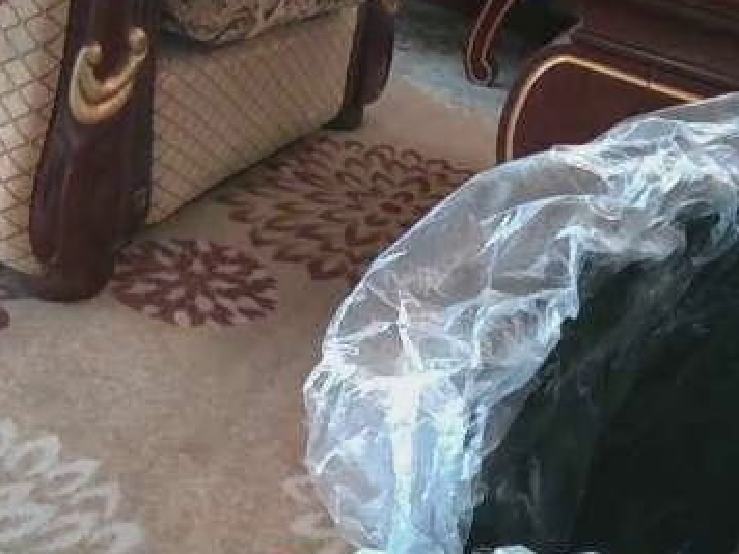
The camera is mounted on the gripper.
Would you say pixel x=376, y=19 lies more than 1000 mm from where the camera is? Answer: Yes.
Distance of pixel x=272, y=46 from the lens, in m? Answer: 1.232 m.
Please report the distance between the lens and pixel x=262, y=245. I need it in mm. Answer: 1212 mm.
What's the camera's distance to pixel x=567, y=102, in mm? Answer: 794 mm.
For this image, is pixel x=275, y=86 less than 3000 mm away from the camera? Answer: Yes.
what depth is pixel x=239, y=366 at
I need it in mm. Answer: 955 mm.
